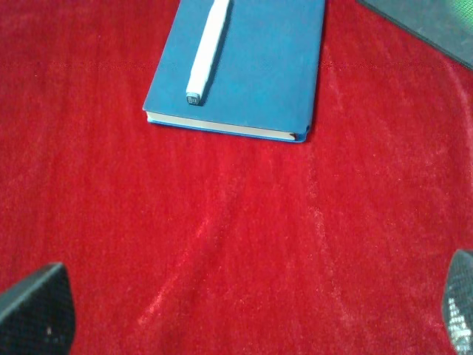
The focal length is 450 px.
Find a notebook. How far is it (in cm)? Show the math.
Location: (260, 94)
Endpoints: (162, 54), (316, 72)
Apparent span = √((316 - 162)² + (72 - 54)²) = 155 px
Physical span ≈ 15.6 cm
Distance from the camera = focal length · physical span / apparent span = 450 · 15.6 / 155 = 45.3 cm
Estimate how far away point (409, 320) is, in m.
0.337
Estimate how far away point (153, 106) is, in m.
0.423
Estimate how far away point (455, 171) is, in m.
0.403
